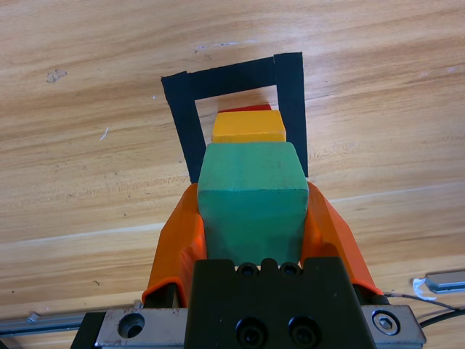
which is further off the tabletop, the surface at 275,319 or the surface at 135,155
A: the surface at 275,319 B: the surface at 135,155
A: the surface at 275,319

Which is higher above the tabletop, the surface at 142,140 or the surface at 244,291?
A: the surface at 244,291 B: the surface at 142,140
A: the surface at 244,291

